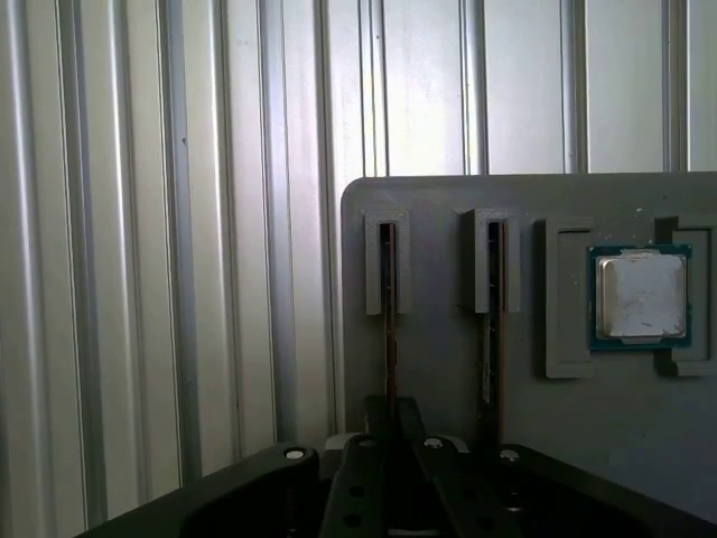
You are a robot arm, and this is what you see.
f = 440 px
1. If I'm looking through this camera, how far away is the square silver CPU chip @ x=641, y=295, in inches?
6.1 in
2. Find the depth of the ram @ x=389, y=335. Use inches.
6.5 in
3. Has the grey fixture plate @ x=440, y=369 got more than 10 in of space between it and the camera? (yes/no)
no
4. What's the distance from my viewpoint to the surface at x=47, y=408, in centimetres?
17.8 cm
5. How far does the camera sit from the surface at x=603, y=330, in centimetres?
15.6 cm
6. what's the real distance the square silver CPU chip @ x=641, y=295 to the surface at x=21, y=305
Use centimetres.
23.7 cm
